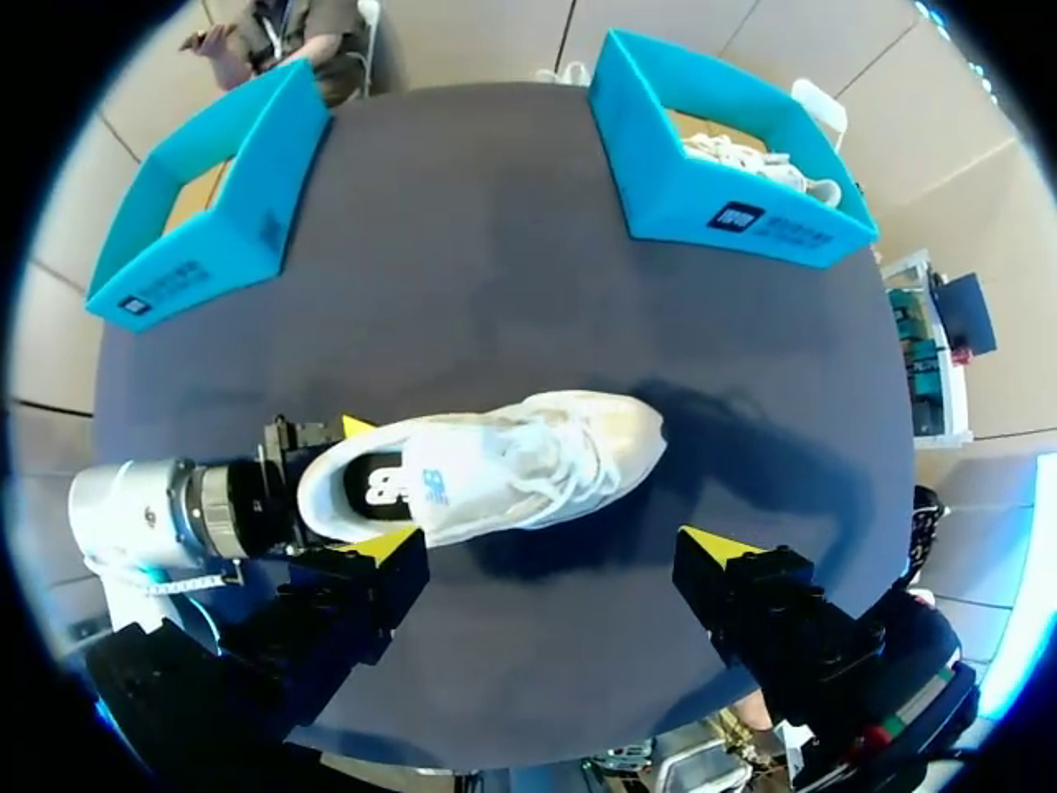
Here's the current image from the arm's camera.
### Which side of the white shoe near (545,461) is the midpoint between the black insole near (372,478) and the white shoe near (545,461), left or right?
Left.

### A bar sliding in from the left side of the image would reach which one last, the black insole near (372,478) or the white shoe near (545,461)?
The white shoe.

